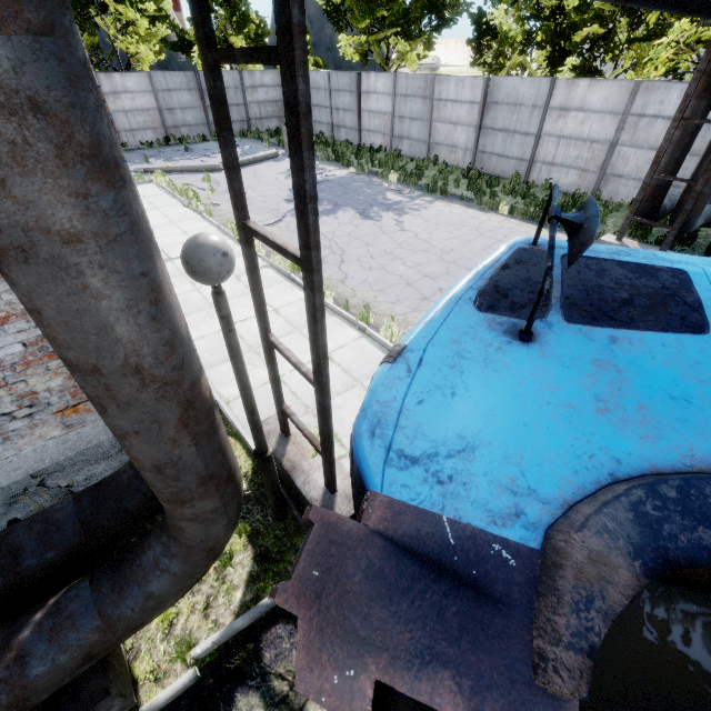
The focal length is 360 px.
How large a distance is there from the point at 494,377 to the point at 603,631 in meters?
0.98

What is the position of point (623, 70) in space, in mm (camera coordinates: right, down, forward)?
(11645, -12368, 15430)

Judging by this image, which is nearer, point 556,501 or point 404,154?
point 556,501

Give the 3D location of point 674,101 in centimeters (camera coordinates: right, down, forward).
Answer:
(1014, -806, 1129)

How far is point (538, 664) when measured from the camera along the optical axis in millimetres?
1038

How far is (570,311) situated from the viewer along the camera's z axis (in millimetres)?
3043

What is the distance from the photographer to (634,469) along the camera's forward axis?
140cm

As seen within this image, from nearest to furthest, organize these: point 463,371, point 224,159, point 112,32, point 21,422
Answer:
1. point 463,371
2. point 224,159
3. point 21,422
4. point 112,32

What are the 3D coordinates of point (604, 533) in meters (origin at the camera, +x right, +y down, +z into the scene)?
(0.85, 0.60, 1.21)

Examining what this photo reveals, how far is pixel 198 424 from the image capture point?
2.12 meters

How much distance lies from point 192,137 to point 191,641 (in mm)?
28940

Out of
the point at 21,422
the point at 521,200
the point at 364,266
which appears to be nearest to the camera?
the point at 21,422

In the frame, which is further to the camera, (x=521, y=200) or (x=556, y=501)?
(x=521, y=200)

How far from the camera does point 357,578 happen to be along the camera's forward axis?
122cm

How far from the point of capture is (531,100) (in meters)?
14.4

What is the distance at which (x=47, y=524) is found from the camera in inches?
118

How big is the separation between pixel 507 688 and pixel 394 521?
1.76ft

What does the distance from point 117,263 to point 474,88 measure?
19271mm

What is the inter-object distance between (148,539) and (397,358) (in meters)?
2.60

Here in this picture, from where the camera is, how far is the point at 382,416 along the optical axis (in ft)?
5.34

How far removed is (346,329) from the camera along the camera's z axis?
7.35m

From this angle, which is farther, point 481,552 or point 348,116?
point 348,116

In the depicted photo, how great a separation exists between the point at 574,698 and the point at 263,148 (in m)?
26.3
